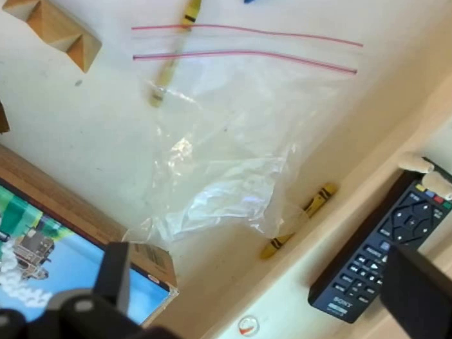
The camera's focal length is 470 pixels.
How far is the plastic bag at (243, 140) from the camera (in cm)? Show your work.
Real span ~ 14.2 cm
Edge pixels: (241, 224), (246, 28)
Apparent span = sqrt((246 - 241)**2 + (224 - 28)**2) = 196 px
Distance from the camera = focal length * real span / apparent span = 470 * 14.2 / 196 = 34.1 cm
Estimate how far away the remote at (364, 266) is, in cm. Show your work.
Real span ~ 11.2 cm
Edge pixels: (327, 312), (428, 190)
Apparent span = sqrt((428 - 327)**2 + (312 - 190)**2) = 158 px
Distance from the camera = focal length * real span / apparent span = 470 * 11.2 / 158 = 33.3 cm
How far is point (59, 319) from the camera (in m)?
0.112
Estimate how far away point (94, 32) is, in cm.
32.6
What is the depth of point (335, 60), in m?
0.362
